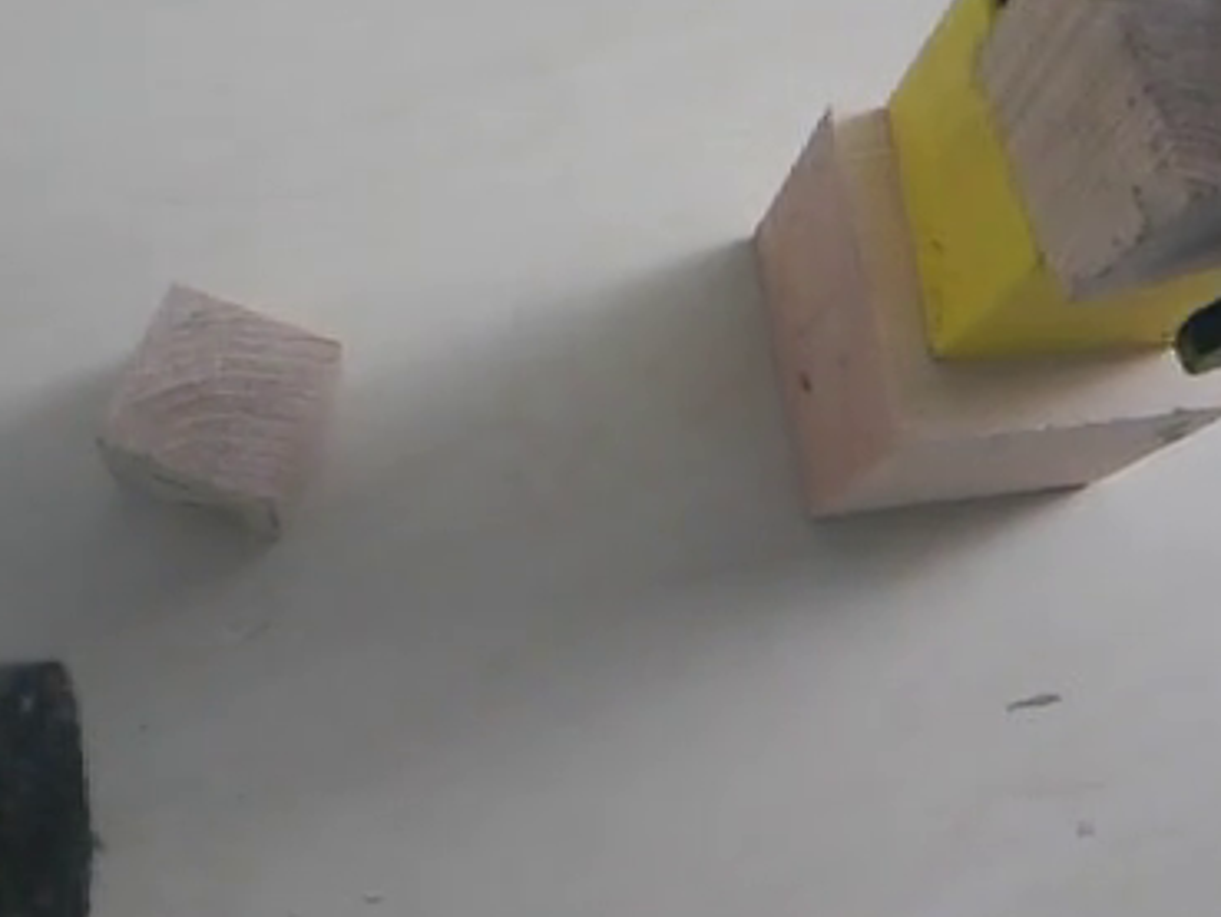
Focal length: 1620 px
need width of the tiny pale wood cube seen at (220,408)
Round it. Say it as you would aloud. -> Four centimetres
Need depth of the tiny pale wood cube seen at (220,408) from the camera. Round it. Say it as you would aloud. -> Thirty-five centimetres
